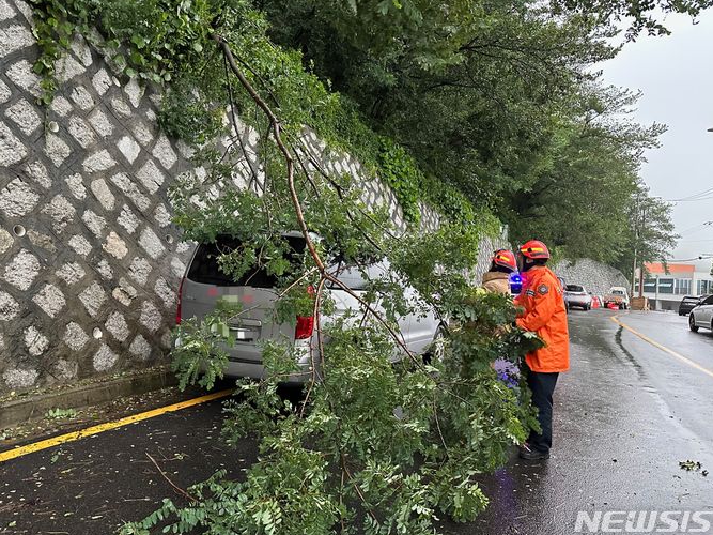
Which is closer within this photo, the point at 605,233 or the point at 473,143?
the point at 473,143

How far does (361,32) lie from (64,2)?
3.01 meters

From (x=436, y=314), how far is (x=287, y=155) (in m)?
1.68

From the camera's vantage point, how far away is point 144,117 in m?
6.68

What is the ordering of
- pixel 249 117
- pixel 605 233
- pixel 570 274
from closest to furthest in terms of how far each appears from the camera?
pixel 249 117, pixel 605 233, pixel 570 274

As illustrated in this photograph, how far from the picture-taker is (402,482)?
2622mm

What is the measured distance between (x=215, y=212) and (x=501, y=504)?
333cm

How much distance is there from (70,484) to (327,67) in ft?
35.2

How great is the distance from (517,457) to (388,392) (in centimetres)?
238

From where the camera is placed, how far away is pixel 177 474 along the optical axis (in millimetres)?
3857

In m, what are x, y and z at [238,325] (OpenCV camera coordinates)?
(-1.09, 0.54, 5.10)

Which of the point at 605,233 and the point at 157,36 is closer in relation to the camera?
the point at 157,36

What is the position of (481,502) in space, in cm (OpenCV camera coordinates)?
(66, 123, 290)

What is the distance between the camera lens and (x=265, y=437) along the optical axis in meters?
2.84

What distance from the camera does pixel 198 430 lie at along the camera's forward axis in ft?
15.7

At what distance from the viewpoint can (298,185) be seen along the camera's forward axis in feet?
15.9

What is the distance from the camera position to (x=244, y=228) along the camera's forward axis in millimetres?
4537

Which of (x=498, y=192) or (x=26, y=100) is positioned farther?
(x=498, y=192)

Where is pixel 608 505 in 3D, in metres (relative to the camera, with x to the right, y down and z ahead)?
(1.75, 1.65, 3.85)

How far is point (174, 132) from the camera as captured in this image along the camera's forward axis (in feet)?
22.9

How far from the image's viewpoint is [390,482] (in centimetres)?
258

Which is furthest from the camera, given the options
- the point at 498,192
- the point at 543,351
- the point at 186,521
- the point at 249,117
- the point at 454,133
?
the point at 498,192

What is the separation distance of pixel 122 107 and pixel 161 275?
203cm
